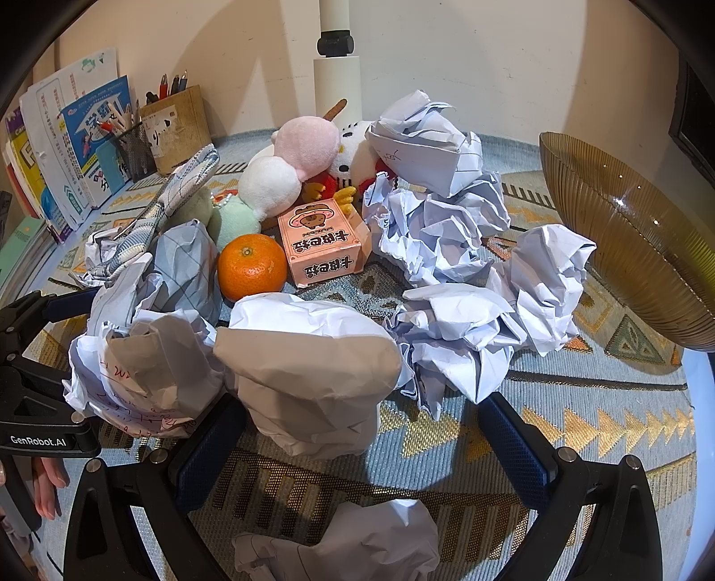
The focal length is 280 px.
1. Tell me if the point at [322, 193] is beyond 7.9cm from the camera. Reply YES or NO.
YES
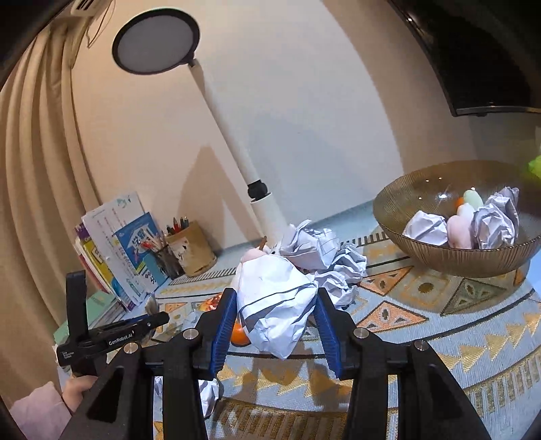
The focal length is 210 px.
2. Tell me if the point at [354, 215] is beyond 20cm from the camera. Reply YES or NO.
YES
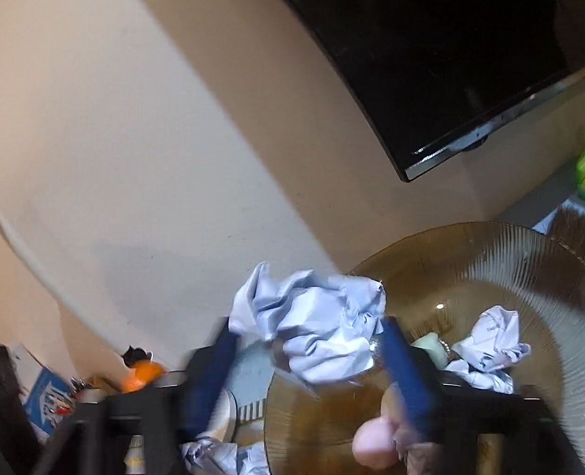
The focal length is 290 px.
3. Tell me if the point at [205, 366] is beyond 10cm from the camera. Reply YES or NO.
NO
